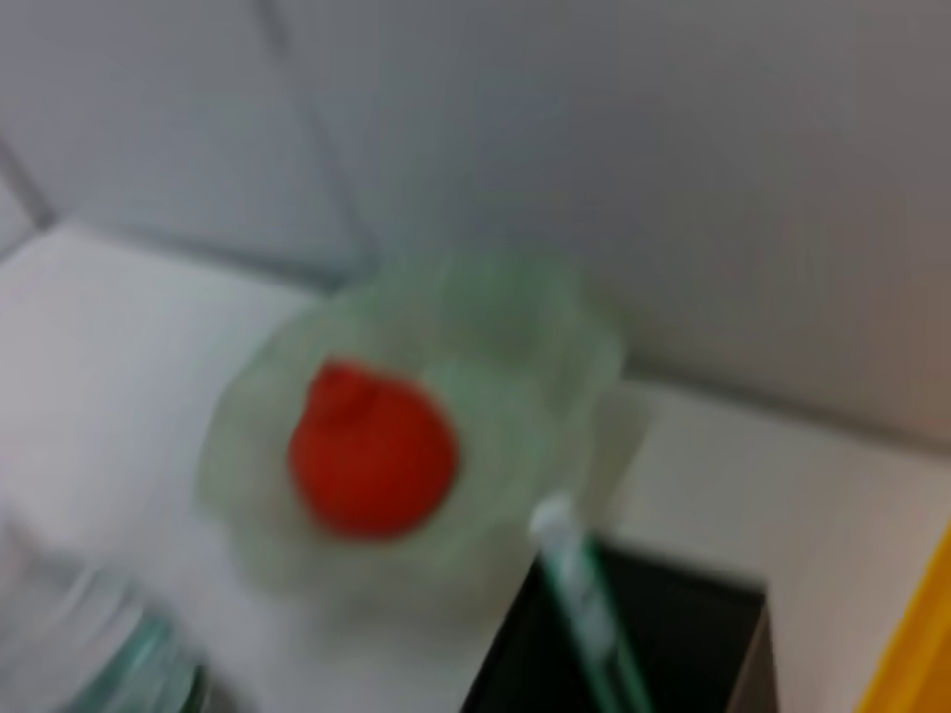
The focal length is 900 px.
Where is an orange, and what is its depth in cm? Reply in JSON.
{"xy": [373, 459], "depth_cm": 42.6}
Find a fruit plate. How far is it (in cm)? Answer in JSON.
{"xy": [572, 349], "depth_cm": 46.7}
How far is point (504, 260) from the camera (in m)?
0.505
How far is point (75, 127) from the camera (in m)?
0.679
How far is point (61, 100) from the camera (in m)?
0.659
